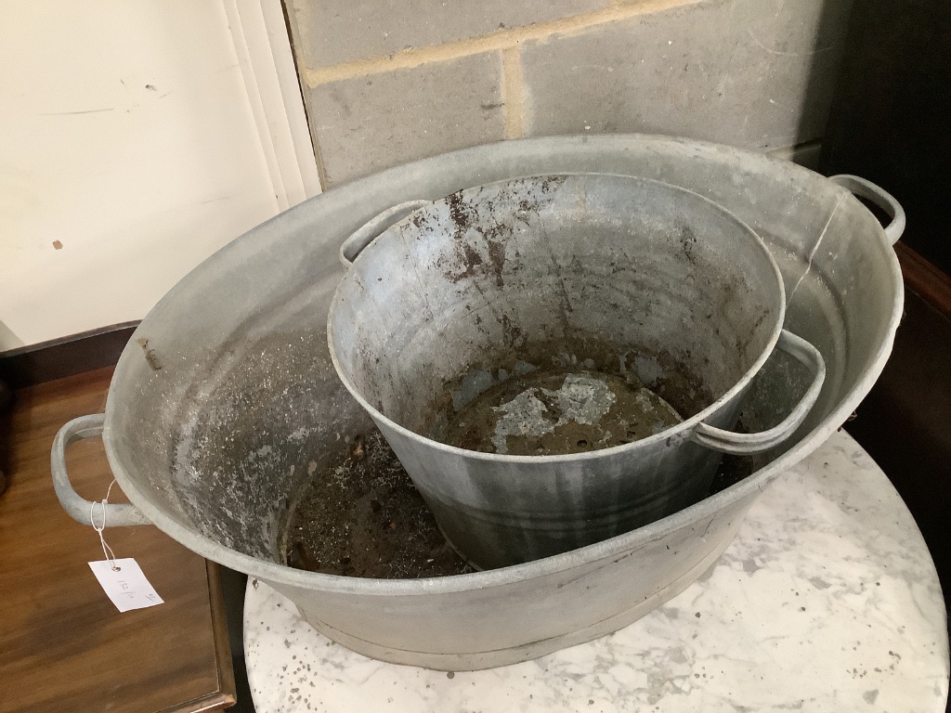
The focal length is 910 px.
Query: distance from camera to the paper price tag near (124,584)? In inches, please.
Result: Around 29.4 in.
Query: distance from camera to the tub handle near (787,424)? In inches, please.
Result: Around 24.5 in.
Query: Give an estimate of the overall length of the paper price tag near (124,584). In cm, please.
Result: I'd say 6.3 cm.
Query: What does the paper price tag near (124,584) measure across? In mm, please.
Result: Maybe 39 mm.
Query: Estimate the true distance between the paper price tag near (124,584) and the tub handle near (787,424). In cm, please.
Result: Straight line: 53.5 cm.
